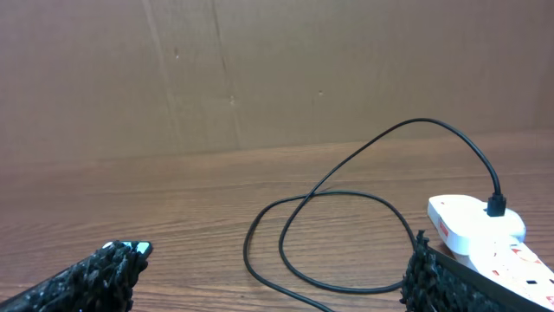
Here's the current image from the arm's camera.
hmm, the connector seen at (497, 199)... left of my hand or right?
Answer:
Looks like right.
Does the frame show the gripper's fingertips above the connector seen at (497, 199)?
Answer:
No.
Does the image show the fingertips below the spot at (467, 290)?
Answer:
No.
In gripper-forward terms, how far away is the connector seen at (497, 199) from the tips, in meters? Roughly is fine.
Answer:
Approximately 0.16 m.
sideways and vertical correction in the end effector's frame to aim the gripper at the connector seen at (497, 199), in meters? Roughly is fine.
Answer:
Go 0.21 m to the right and 0.08 m down.
